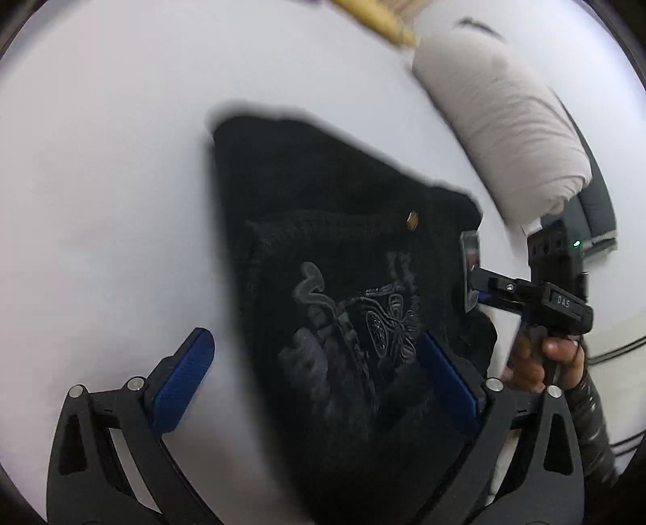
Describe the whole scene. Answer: A folded black garment with a decorative pattern lies on a white surface, with the camera's own gripper fingers reaching in from the bottom. On the right, a hand holds another black gripper device near the garment. A cream cylindrical cushion sits at the upper right, and part of something yellow shows at the top.
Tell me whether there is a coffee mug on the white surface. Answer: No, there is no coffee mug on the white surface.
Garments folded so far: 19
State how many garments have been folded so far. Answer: 19 garments
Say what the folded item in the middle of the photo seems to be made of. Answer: It seems to be made of black denim or a similar woven fabric.
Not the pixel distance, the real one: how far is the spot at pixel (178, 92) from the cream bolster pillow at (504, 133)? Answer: approximately 66.7 centimetres
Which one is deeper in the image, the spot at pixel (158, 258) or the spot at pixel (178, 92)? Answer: the spot at pixel (178, 92)
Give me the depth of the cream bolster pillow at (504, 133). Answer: approximately 42.6 centimetres
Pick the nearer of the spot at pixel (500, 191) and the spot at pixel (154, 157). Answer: the spot at pixel (154, 157)
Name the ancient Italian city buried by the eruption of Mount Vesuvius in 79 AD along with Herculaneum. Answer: Pompeii
